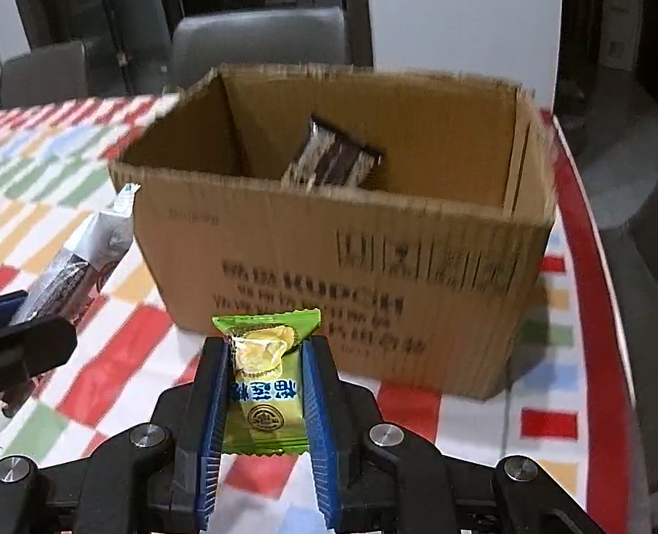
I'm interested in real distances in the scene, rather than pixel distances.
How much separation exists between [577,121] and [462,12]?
829 millimetres

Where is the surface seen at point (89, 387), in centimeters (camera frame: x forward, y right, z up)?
(29.0, -17.2, -9.3)

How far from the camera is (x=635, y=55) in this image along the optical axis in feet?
8.192

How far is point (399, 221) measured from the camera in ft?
0.607

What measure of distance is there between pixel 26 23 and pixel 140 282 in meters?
1.941

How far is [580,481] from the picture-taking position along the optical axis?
0.722 ft

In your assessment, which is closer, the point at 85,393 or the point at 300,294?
the point at 300,294

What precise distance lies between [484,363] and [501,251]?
3.34 inches

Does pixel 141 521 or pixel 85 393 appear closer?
pixel 141 521

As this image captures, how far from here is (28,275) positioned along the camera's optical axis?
0.384m

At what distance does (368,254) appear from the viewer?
20.4cm

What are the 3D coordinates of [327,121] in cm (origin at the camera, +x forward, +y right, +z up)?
(32.2, 0.0, 10.7)

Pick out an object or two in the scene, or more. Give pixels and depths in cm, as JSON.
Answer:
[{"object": "small green candy packet", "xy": [263, 401], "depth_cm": 11.4}]

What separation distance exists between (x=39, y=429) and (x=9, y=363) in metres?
0.216

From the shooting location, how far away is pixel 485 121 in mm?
283

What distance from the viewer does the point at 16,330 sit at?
0.361 feet

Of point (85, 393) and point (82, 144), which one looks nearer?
point (85, 393)

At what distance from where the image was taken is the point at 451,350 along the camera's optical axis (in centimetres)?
23.7
